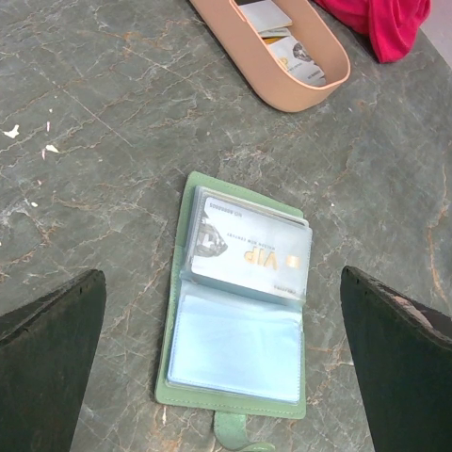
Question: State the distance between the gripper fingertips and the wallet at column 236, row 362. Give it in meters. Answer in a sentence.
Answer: The separation between the fingertips and the wallet at column 236, row 362 measures 0.129 meters.

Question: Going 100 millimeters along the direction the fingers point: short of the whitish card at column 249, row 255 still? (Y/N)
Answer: N

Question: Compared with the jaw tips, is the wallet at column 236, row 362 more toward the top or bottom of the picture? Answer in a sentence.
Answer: The wallet at column 236, row 362 is nearer the bottom of the picture than the jaw tips.

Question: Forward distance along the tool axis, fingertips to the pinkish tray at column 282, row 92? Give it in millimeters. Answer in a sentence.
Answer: To be level with the pinkish tray at column 282, row 92, the gripper must still advance 234 millimeters.

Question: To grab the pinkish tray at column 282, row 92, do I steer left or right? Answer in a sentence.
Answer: To center on the pinkish tray at column 282, row 92, the arm must translate right.

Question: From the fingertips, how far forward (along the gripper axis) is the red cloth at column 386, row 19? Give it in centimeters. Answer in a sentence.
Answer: The red cloth at column 386, row 19 lies ahead of the gripper tips, along the gripper axis, by 39.9 centimeters.

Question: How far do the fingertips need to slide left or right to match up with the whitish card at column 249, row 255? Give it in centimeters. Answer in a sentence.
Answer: The side offset from the fingertips to the whitish card at column 249, row 255 works out to 1.8 centimeters to the right.

